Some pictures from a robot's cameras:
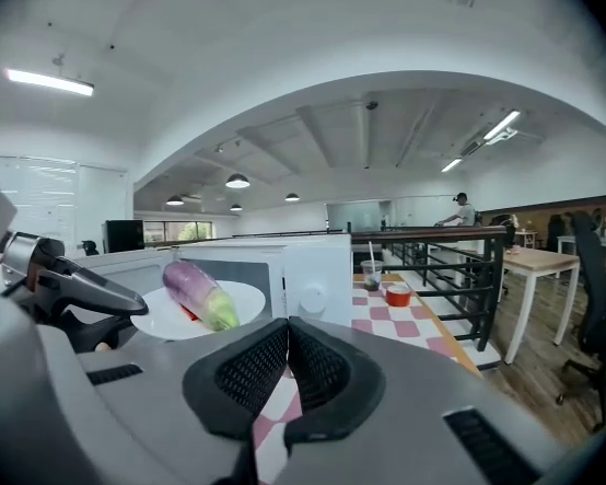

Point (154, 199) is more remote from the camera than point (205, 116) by 8.5ft.
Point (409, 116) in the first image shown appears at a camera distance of 9.0ft.
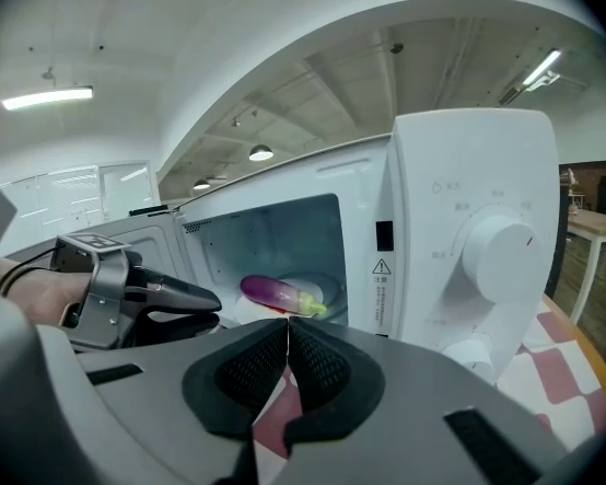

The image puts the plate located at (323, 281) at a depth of 1.2ft.
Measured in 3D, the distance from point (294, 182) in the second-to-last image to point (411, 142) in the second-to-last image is 13.3ft.
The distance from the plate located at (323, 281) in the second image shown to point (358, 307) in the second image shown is 0.7ft.
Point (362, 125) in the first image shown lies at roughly 10.8ft from the camera.
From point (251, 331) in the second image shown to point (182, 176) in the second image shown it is 19.4ft.
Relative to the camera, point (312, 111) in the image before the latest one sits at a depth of 9.5ft.
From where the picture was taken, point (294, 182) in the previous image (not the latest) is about 19.6ft away.
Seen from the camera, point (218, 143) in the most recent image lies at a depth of 12.5ft.
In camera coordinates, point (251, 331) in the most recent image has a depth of 0.3ft.
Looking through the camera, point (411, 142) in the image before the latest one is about 11.8ft away.
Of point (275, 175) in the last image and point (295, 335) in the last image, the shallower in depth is point (295, 335) in the last image.
